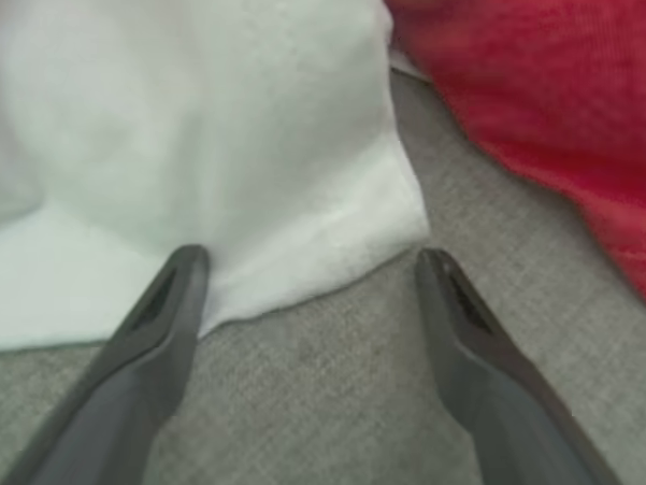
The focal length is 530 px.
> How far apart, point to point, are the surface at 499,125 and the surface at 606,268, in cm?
3.8 centimetres
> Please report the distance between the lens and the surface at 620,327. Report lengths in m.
0.109 metres
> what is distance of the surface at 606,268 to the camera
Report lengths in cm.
11.3 centimetres
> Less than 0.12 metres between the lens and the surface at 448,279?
yes
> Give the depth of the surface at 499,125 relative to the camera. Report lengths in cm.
10.9 centimetres
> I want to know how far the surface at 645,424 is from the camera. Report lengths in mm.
102 millimetres
